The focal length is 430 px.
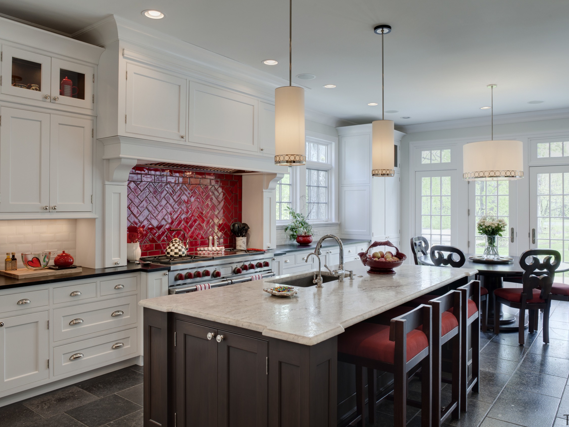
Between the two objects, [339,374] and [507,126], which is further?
[507,126]

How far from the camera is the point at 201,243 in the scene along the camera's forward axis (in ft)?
15.9

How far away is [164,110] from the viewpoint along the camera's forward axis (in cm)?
382

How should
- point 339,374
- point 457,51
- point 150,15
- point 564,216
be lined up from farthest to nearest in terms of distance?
1. point 564,216
2. point 457,51
3. point 150,15
4. point 339,374

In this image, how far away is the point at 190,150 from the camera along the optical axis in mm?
4076

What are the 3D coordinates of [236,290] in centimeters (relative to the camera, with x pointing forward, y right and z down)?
(276, -30, 49)

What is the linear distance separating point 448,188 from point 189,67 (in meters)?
4.91

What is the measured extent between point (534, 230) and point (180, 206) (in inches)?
206

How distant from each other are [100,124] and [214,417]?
8.35 feet

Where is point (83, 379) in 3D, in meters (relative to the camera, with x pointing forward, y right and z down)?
(3.50, -1.60, 1.32)

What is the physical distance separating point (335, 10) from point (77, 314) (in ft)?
9.83

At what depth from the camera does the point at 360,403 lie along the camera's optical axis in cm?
270

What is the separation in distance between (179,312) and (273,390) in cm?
67

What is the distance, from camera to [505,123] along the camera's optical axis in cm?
671

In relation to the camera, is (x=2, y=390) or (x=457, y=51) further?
(x=457, y=51)

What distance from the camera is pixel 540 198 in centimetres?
648

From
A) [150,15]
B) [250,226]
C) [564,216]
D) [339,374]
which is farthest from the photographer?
[564,216]

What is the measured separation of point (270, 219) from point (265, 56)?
74.1 inches

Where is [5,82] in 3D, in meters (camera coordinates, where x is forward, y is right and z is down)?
(3.13, -1.98, -0.93)

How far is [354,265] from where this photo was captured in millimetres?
3912

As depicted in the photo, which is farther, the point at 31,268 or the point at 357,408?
the point at 31,268

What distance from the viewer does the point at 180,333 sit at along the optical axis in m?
2.33

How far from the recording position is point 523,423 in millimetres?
2777
